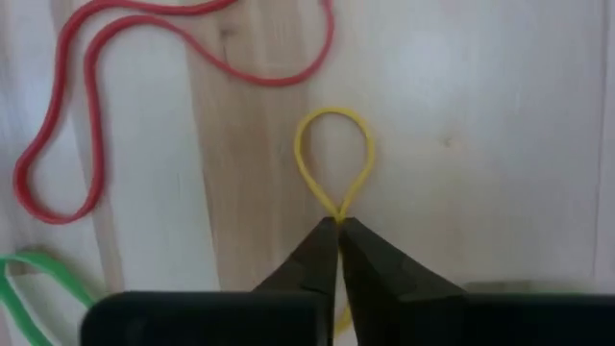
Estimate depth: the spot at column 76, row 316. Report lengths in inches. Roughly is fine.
approximately 4 in

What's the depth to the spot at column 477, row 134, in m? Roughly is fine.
approximately 0.09 m

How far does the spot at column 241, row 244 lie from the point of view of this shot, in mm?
approximately 101 mm

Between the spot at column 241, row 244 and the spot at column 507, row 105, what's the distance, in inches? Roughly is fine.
approximately 4 in

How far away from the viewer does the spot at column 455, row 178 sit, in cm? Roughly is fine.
approximately 9 cm

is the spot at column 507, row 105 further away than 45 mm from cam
yes

